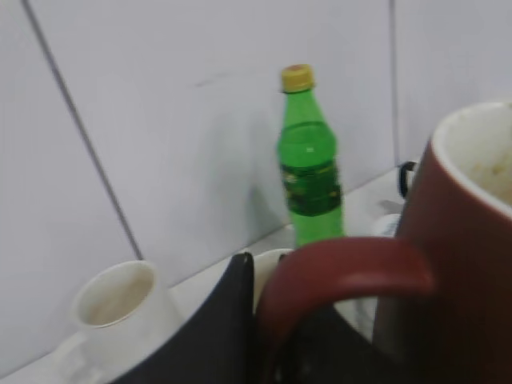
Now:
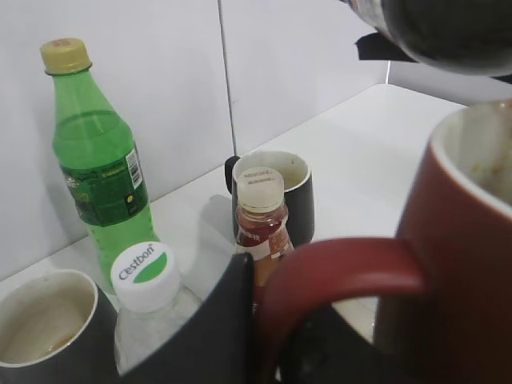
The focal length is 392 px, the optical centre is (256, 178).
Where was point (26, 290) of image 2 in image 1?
[258, 263]
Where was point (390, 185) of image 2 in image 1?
out of view
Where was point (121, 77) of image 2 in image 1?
hidden
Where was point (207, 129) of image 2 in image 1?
[373, 138]
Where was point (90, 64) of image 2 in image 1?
[315, 84]
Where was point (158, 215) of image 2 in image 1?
hidden
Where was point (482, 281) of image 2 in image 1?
on the gripper
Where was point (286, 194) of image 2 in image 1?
hidden
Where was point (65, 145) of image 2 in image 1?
[289, 148]
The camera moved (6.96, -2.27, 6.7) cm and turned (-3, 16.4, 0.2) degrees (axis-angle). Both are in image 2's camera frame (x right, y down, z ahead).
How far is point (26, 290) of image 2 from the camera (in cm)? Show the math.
In image 1: (258, 263)
Lens distortion: small
Without the rotation = (258, 263) rotated by (3, -16.4, -0.2) degrees = (144, 245)
Parallax in x = 144 - 26 = 118 px
Pixels from centre = 144 - 256 = -112 px
Depth = (focal length * move right - pixels from centre * move ahead) / parallax = (392 * 6.96 - (-112) * 6.7) / 118 = (2728.32 - (-750.4)) / 118 = 3478.72 / 118 = 29.5 cm
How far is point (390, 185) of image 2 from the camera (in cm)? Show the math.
In image 1: out of view, so can't triangulate
Estimated depth: about 52.1 cm
